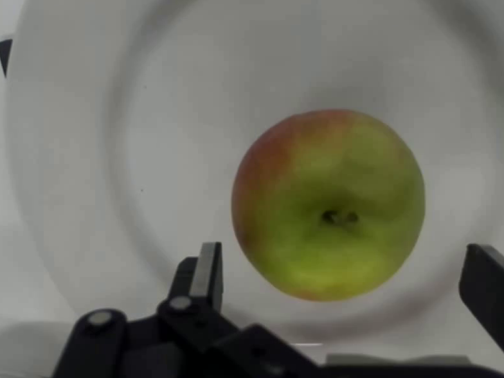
Query: Which lies at the greater depth: the apple seen at (329, 189) or the white plate seen at (495, 61)?
A: the apple
B: the white plate
Result: B
Query: Can you estimate how wide the apple seen at (329, 189) actually is?
A: 6.4 centimetres
B: 19.5 centimetres
C: 11.2 centimetres
D: 34.1 centimetres
Result: A
